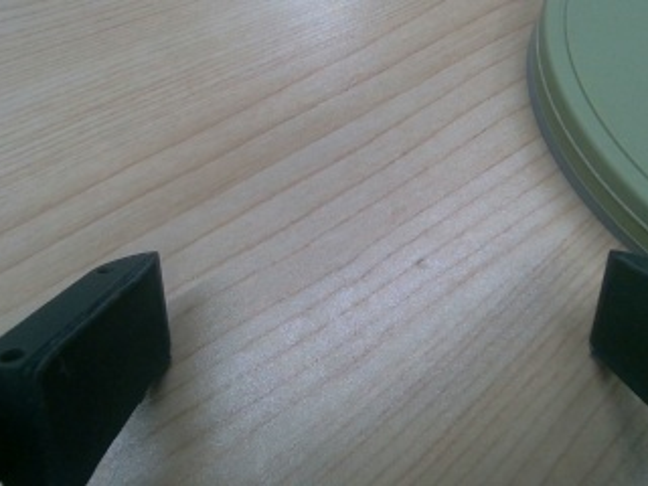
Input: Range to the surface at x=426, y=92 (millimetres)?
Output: 128 millimetres.
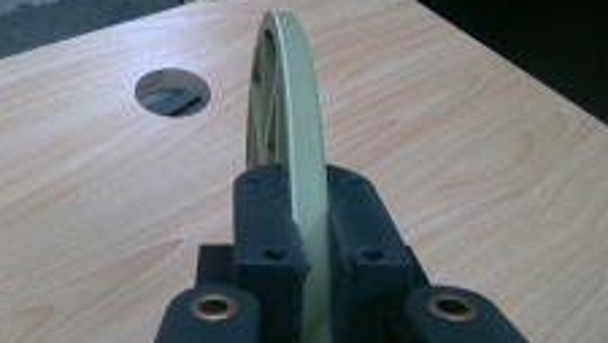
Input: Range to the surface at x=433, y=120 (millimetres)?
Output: 410 millimetres.
